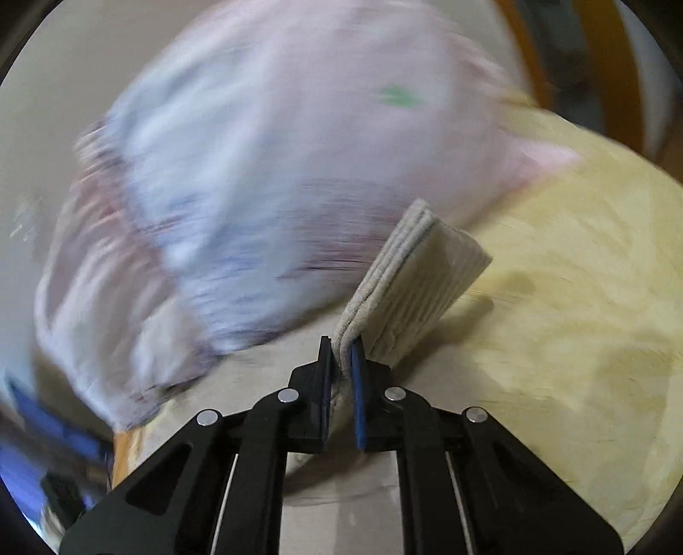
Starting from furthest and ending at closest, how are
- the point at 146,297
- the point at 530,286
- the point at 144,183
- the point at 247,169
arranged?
the point at 146,297, the point at 144,183, the point at 247,169, the point at 530,286

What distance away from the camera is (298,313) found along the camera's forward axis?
25.5 centimetres

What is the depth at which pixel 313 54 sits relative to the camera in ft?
0.497

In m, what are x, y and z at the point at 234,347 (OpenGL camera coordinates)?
(-0.130, -0.086, -0.298)

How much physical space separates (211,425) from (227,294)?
8.21 inches

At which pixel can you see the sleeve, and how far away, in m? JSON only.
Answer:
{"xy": [410, 282], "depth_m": 0.114}

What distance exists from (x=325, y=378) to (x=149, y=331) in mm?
337

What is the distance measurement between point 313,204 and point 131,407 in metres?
0.511

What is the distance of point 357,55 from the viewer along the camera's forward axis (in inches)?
5.91

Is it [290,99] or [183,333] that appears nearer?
[290,99]

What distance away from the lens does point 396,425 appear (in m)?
0.067

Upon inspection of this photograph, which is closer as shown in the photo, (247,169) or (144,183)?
(247,169)

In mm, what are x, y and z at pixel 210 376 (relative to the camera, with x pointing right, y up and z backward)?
(-183, -139, -319)

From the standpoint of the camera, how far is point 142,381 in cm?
32.0

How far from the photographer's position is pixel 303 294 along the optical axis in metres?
0.239

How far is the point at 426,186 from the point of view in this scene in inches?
7.38

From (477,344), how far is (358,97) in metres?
0.198

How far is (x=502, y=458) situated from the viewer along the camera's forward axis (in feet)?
0.171

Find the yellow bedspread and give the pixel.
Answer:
[576, 299]
